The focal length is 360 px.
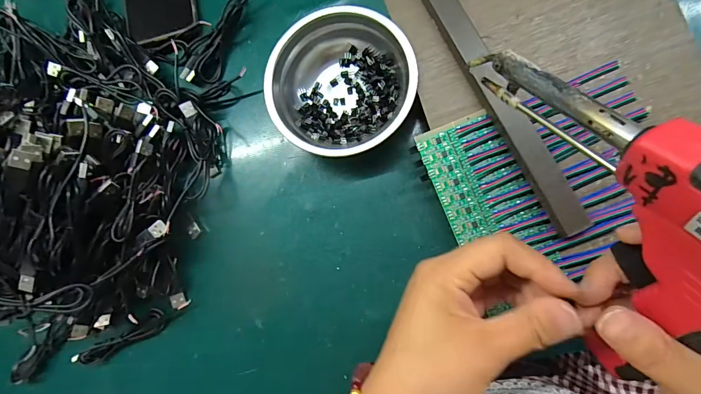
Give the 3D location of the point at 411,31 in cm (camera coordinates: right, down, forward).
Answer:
(5.2, -14.0, 30.4)

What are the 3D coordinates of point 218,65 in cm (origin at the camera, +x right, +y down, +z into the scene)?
(-13.1, -13.1, 36.4)

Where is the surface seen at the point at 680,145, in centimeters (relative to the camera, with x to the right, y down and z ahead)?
(12.5, -1.9, 13.3)

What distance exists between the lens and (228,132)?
14.80 inches

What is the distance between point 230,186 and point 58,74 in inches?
7.55

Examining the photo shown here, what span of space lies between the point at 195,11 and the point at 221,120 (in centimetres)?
11.2

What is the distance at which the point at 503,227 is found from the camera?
274mm

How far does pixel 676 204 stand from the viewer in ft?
0.44

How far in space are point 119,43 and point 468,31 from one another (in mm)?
315

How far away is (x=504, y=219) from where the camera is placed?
27.4 centimetres

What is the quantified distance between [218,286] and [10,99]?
0.25 metres

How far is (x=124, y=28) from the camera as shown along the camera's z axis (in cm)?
38.0

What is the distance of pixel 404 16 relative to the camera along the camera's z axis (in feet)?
1.00

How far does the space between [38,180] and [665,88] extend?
18.72 inches

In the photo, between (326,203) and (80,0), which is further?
(80,0)

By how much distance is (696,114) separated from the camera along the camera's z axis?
252 millimetres

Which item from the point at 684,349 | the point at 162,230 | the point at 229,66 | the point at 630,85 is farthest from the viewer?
the point at 229,66

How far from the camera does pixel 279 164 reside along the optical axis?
1.140 ft

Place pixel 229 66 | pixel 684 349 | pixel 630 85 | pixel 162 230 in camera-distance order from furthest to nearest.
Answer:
1. pixel 229 66
2. pixel 162 230
3. pixel 630 85
4. pixel 684 349

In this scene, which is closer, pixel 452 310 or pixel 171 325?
pixel 452 310

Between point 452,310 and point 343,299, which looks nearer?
point 452,310

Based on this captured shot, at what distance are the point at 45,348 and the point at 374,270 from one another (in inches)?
13.33

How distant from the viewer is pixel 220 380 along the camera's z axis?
33.4cm
